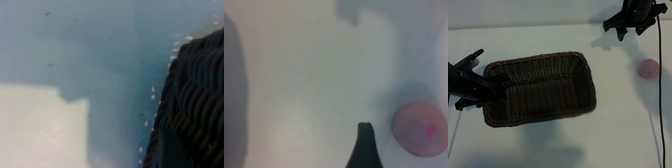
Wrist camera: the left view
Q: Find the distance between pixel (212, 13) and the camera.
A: about 15.9 centimetres
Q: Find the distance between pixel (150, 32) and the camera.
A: about 14.1 centimetres
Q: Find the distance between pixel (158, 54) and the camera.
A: about 14.7 centimetres
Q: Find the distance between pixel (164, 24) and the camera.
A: about 14.4 centimetres
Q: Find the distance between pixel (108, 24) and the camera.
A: about 12.8 centimetres
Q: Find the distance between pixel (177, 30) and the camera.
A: about 14.9 centimetres
